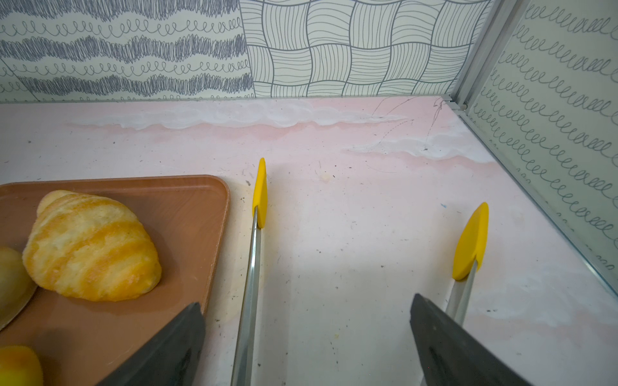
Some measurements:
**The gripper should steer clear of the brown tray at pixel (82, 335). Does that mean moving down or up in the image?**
Up.

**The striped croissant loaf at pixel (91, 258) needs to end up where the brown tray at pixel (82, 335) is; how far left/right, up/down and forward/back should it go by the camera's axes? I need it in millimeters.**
8 millimeters left, then 51 millimeters down, then 2 millimeters forward.

